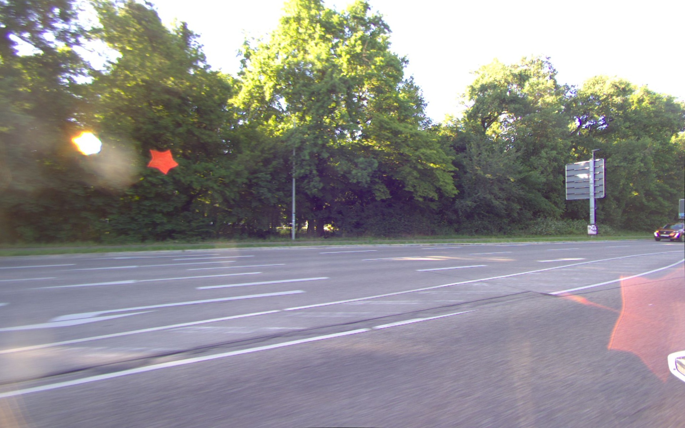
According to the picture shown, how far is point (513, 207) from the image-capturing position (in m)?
30.1

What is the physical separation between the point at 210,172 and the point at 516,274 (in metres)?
17.2

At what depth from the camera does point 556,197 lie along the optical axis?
36.9 meters

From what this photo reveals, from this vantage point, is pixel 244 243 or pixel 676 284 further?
pixel 244 243

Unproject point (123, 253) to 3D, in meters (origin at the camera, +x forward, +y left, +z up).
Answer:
(13.98, 8.79, -1.41)

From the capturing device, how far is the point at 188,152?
70.7ft

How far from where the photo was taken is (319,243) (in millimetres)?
19129

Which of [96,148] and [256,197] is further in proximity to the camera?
[256,197]

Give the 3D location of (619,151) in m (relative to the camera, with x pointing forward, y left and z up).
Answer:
(36.17, -28.25, 6.42)

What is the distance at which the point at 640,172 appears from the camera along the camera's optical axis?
38779mm

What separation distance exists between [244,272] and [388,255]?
6.40 m

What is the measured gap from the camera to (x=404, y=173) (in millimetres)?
24899

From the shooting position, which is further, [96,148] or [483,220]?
[483,220]

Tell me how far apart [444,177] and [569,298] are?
18.4 meters

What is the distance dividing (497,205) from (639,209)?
26.8m

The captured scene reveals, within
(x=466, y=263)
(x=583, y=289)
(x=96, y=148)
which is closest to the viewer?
(x=583, y=289)

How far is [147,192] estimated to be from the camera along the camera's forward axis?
1982cm

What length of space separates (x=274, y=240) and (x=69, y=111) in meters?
12.2

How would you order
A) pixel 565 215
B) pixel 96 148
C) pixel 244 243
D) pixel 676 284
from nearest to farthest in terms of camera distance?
pixel 676 284
pixel 244 243
pixel 96 148
pixel 565 215

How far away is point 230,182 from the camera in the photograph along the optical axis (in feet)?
69.0

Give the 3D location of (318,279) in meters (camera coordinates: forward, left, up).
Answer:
(8.29, 0.63, -1.44)

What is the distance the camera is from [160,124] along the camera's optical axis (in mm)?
19554

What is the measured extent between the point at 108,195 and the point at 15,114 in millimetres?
8613
